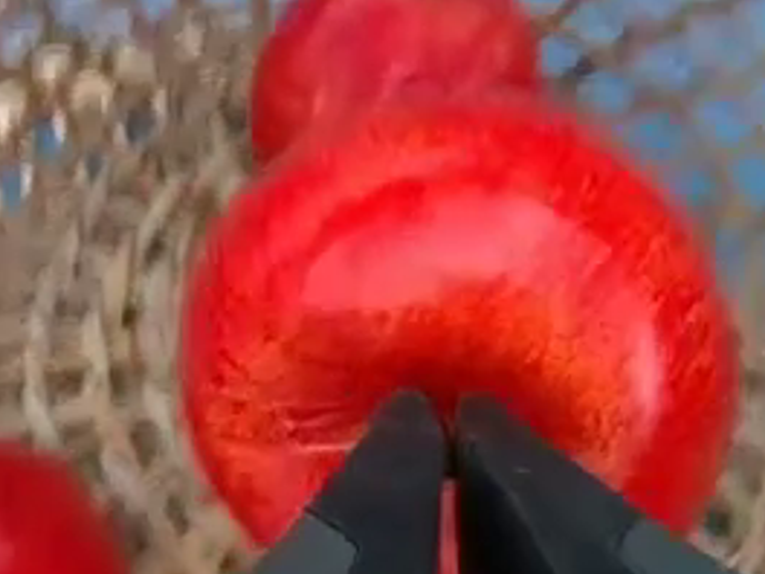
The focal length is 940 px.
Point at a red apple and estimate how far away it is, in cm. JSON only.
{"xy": [456, 259], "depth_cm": 10.8}
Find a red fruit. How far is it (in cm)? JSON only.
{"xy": [407, 15], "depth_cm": 23.1}
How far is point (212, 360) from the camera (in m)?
0.115
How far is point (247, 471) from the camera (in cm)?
11.4
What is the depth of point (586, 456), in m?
0.109
